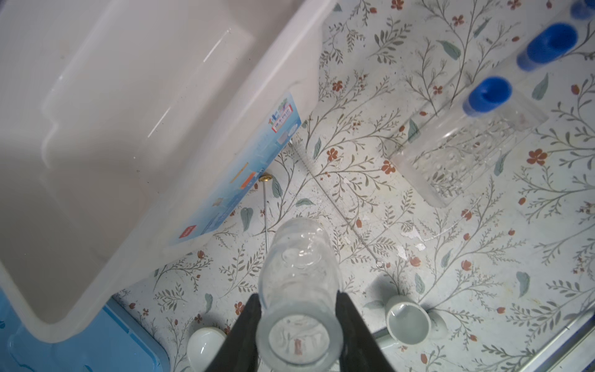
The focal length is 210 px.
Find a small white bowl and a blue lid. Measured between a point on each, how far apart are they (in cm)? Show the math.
Small white bowl: pixel (205, 341), depth ≈ 29.2 cm
Blue lid: pixel (492, 92), depth ≈ 11.3 cm
Difference across the image ≈ 34.5 cm
Depth difference = 29.2 - 11.3 = 17.9 cm
Distance = √(difference across the image² + depth difference²) = √(34.5² + 17.9²) = 38.9 cm
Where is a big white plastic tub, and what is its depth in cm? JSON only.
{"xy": [141, 87], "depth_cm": 26.8}
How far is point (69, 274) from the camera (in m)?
0.191
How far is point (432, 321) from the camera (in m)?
0.240
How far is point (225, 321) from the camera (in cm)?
30.5
